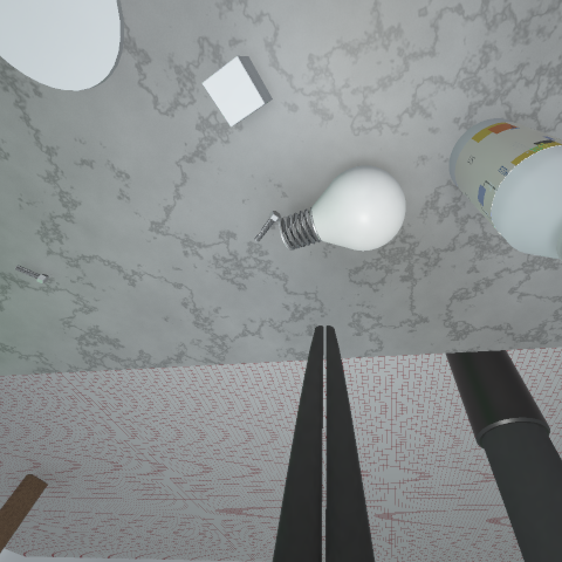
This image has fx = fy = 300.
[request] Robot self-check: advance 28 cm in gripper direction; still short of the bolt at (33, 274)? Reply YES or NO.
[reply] NO.
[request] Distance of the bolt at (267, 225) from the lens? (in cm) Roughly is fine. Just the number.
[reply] 24
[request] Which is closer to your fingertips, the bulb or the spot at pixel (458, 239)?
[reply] bulb
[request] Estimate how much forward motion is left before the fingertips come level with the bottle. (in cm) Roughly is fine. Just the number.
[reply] 3
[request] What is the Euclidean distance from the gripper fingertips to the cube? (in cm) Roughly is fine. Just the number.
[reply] 15
